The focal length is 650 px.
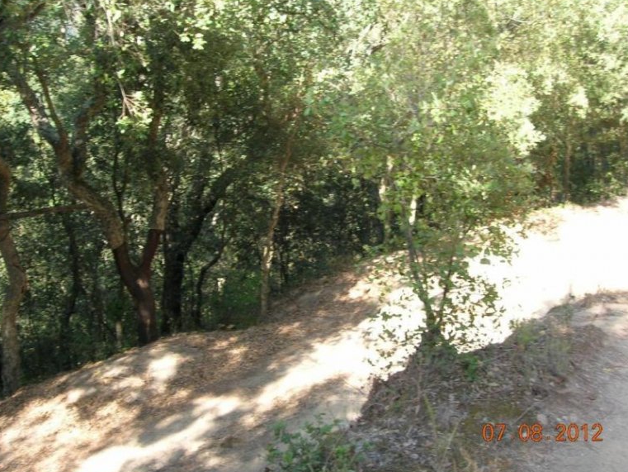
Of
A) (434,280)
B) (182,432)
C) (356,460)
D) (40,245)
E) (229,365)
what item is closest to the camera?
(356,460)

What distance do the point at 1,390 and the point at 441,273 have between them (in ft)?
33.6

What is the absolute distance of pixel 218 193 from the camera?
503 inches

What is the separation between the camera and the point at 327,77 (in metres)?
6.30

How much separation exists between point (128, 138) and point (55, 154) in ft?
3.91

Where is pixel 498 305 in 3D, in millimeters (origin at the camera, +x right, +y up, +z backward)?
(2631, -991, -9259)

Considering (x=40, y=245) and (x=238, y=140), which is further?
(x=40, y=245)

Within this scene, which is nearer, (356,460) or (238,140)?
(356,460)

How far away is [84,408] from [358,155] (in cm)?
596

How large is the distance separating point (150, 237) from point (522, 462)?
8403 mm

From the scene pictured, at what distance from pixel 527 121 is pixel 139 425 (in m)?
6.50

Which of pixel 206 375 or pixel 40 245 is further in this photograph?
pixel 40 245

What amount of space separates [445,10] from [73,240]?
32.4 ft

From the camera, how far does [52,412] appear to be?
30.1ft

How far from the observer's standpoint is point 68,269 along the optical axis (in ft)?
47.9

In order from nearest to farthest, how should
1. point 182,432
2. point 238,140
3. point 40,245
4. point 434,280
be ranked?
point 434,280 < point 182,432 < point 238,140 < point 40,245

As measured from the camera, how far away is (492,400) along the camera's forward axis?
207 inches

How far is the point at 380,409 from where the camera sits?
5737 mm

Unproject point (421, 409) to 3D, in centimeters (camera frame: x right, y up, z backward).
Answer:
(88, -141, -529)

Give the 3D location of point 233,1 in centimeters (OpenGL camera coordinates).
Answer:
(-100, 293, -814)

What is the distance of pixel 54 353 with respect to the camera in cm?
1503

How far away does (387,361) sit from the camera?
26.1 ft

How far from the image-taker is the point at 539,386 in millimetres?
5320
